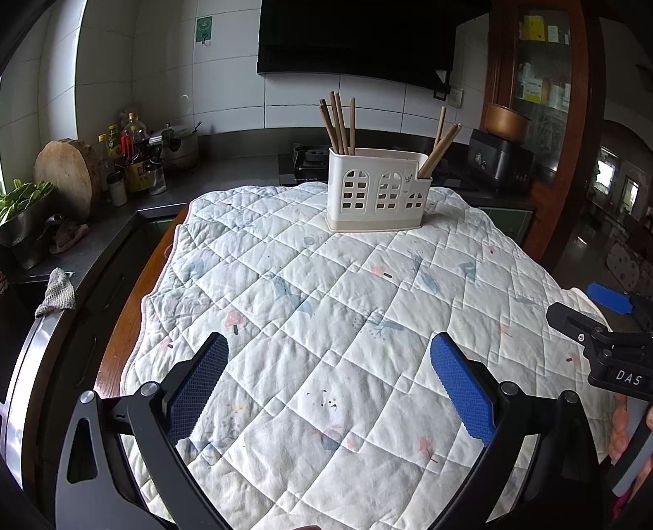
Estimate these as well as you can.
Which one's further back, the surface at (275, 333) or the surface at (162, 195)?
[1] the surface at (162, 195) [2] the surface at (275, 333)
=> 1
Which one's further back, the surface at (443, 102) or the surface at (494, 147)?
[1] the surface at (443, 102) [2] the surface at (494, 147)
=> 1
Which one's further back, the surface at (252, 337) or the surface at (221, 65)?
[1] the surface at (252, 337) [2] the surface at (221, 65)
=> 2
What depth would a depth sensor at the camera report for the surface at (521, 218)?
[1] 89.2 cm [2] 24.7 cm [3] 46.9 cm
=> 1
Roughly how far is the surface at (275, 333) from the surface at (443, 102) in the actual scene?
[1] 137.9 cm [2] 214.0 cm [3] 332.0 cm [4] 88.9 cm
=> 1
Give the 3D distance separating the surface at (221, 65) and the surface at (494, 147).
[1] 123.2 cm [2] 85.8 cm
=> 1
What distance separates the surface at (162, 195) from the surface at (252, 337)?
[1] 67.4 cm [2] 31.5 cm
=> 1
